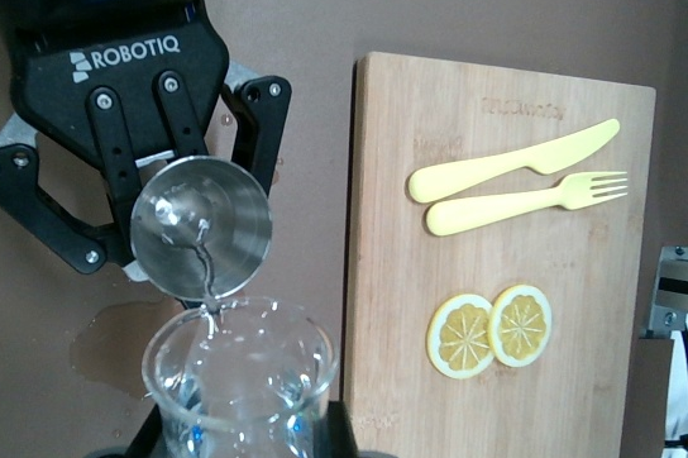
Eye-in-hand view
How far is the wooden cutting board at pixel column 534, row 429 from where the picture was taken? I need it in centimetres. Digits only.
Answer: 36.2
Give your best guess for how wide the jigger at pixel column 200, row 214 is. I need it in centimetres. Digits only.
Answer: 4.1
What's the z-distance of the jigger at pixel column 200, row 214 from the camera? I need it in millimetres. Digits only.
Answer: 151
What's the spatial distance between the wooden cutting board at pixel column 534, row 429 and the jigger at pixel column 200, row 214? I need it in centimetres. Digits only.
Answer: 33.2
